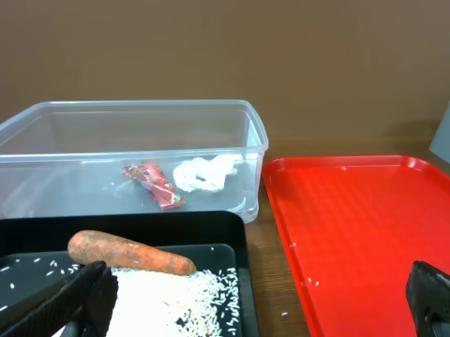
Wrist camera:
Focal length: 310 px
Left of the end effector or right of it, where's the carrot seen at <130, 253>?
left
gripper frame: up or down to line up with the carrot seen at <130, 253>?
Down.
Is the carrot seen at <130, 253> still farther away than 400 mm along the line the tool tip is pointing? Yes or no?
No.
